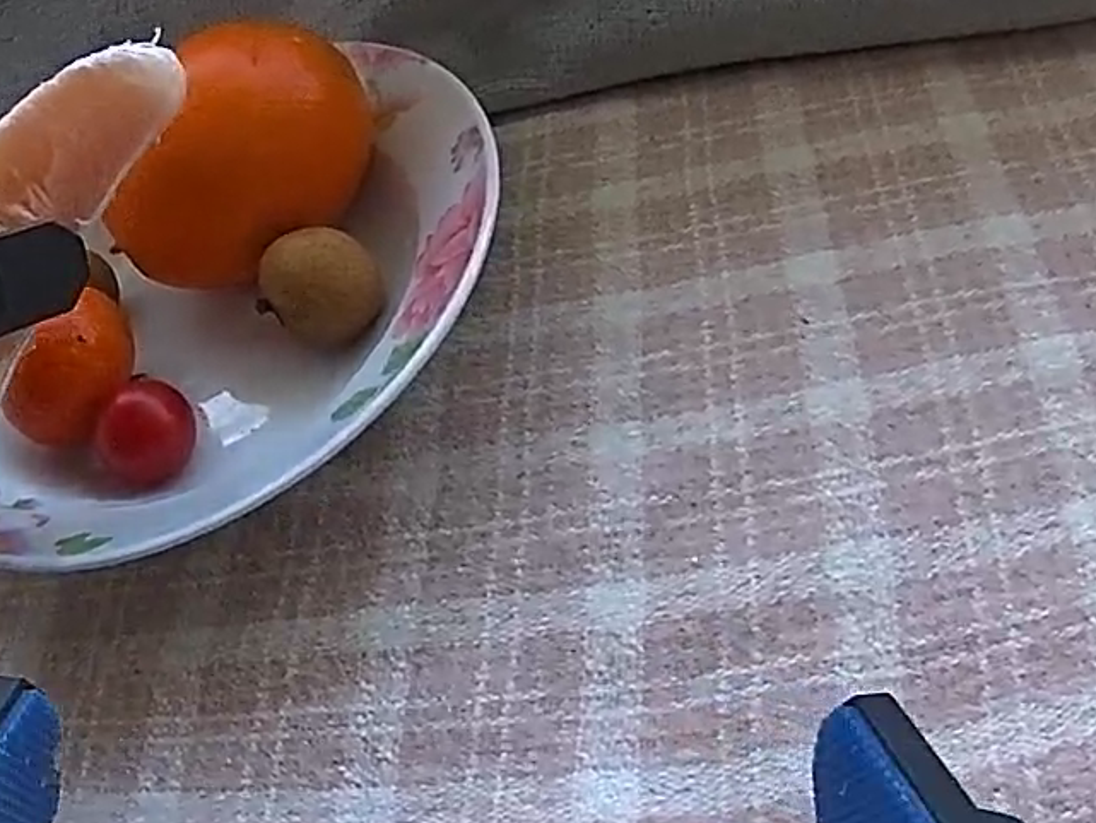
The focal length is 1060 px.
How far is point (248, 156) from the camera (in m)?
0.242
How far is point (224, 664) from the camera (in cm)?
21.9
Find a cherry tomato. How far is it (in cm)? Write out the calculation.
Location: (142, 433)
Edges: (109, 480), (184, 396)
Apparent size = sqrt((184 - 109)^2 + (480 - 396)^2) = 113 px
True size: about 2.7 cm
Distance = focal length * true size / apparent size = 1060 * 2.7 / 113 = 25.3 cm
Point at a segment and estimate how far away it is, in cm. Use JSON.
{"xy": [45, 156], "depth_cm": 19.5}
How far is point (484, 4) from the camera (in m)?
0.286
